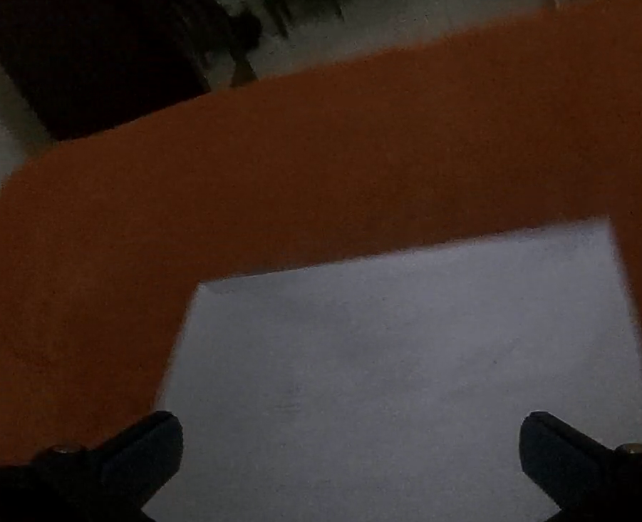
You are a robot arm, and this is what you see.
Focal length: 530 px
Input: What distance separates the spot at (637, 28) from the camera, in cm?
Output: 70.5
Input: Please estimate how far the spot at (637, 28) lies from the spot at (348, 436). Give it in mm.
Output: 784
